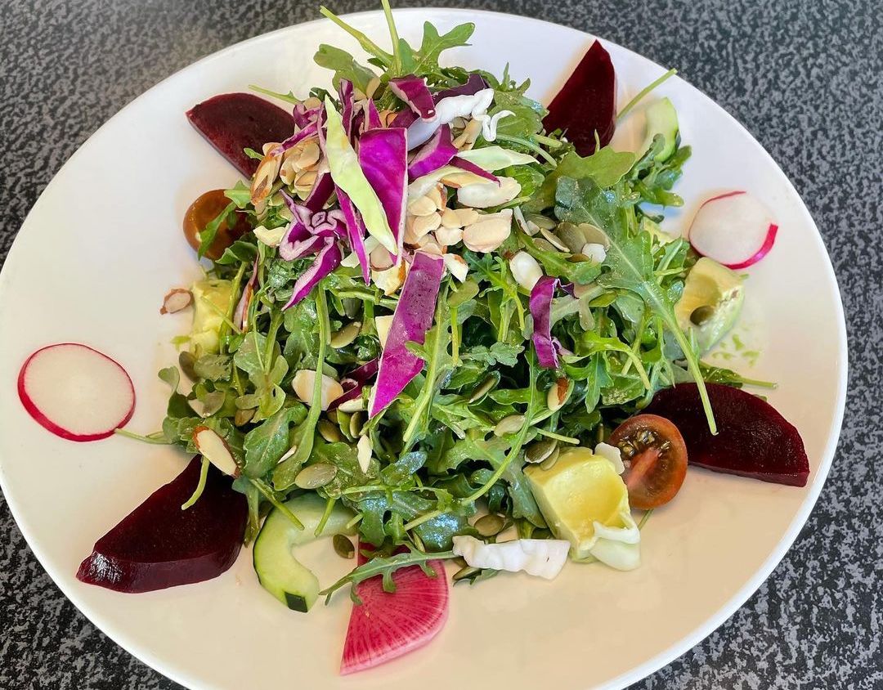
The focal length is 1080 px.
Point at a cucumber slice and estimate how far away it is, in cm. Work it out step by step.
Pixel: (284, 544)
Edges: (275, 598), (316, 495)
Size in the image = √((316 − 275)² + (598 − 495)²) = 111 px
Physical size ≈ 3.6 cm
Distance from the camera = focal length × physical size ÷ size in the image = 1080 × 3.6 ÷ 111 = 35.0 cm
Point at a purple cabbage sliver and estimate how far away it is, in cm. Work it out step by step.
Pixel: (407, 329)
Edges: (372, 416), (432, 255)
Size in the image = √((432 − 372)² + (416 − 255)²) = 172 px
Physical size ≈ 5.3 cm
Distance from the camera = focal length × physical size ÷ size in the image = 1080 × 5.3 ÷ 172 = 33.3 cm
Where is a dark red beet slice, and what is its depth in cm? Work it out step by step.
Pixel: (170, 537)
Edges: (84, 581), (244, 499)
Size in the image = √((244 − 84)² + (581 − 499)²) = 180 px
Physical size ≈ 5.7 cm
Distance from the camera = focal length × physical size ÷ size in the image = 1080 × 5.7 ÷ 180 = 34.2 cm
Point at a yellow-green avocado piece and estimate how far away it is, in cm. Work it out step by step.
Pixel: (587, 507)
Edges: (554, 463), (635, 567)
Size in the image = √((635 − 554)² + (567 − 463)²) = 132 px
Physical size ≈ 4.3 cm
Distance from the camera = focal length × physical size ÷ size in the image = 1080 × 4.3 ÷ 132 = 35.2 cm
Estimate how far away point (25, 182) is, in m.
0.446
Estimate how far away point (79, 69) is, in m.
0.467
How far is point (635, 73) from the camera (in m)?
0.404
